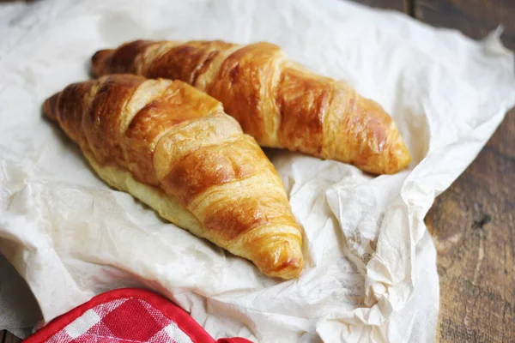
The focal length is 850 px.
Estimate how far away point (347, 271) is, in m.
0.354
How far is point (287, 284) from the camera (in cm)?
35.0
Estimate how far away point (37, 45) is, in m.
0.433
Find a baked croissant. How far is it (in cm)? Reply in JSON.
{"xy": [272, 99], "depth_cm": 39.2}
